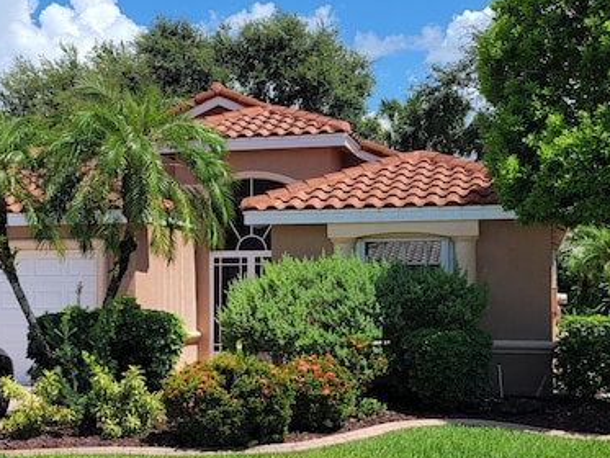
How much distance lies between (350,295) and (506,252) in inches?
116

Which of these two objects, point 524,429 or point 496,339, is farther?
point 496,339

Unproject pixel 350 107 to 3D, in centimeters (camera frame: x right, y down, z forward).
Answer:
(189, -507, 3420)

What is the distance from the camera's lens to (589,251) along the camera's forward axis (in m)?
23.0

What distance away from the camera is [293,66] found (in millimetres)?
33638

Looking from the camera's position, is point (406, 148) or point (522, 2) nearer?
point (522, 2)

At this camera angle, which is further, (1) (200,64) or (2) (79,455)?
(1) (200,64)

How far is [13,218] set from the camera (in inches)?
527

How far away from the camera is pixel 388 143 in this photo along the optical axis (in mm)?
35203

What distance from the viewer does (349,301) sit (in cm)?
1051

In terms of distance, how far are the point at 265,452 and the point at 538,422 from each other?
142 inches

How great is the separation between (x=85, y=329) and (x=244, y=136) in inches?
220

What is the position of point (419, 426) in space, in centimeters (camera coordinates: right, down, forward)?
(133, 229, 948)

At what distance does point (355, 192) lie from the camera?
1286 centimetres

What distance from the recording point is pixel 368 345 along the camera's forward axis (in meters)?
10.4

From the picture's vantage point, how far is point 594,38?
31.2 feet

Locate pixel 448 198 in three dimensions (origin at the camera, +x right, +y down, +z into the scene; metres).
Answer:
(2.11, -0.44, 12.16)

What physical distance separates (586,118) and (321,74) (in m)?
24.9

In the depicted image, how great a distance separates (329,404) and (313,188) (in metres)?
4.90

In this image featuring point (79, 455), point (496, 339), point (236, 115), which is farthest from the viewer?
point (236, 115)

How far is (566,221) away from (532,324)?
2693mm

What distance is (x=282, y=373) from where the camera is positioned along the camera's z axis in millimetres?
8874

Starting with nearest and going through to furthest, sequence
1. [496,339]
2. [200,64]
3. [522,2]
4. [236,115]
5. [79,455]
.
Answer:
[79,455], [522,2], [496,339], [236,115], [200,64]
